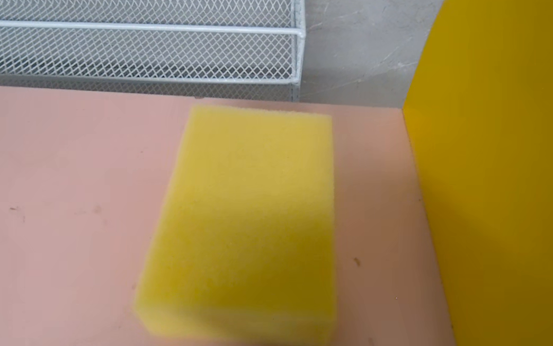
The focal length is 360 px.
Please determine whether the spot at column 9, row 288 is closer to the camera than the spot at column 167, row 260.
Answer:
No
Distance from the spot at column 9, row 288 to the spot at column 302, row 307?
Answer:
Around 13 cm, point to point.
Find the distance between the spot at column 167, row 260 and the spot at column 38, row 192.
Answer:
Approximately 10 cm.
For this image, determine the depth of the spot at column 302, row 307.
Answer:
Roughly 12 cm from the viewpoint.
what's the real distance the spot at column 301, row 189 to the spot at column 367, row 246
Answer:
roughly 5 cm
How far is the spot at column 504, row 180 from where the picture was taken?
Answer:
Somewhere near 12 cm.
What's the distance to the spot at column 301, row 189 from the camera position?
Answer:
About 15 cm from the camera.
